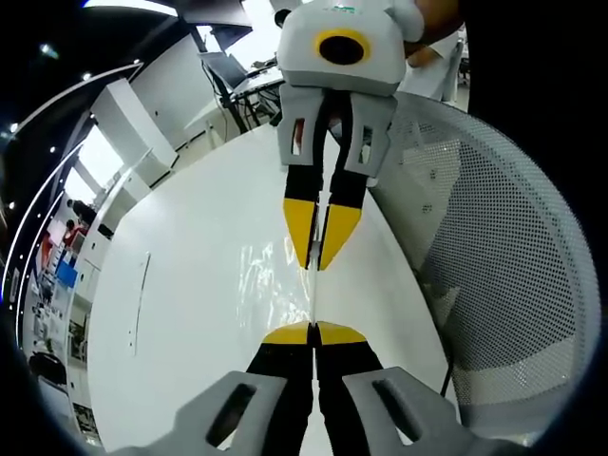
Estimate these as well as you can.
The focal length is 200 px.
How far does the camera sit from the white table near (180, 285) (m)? 0.332
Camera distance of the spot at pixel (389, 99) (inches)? 4.5
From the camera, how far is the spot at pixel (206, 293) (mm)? 303
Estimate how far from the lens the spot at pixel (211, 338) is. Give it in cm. 24.9
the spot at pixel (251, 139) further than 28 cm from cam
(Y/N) Y
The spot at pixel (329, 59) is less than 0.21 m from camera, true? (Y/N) Y
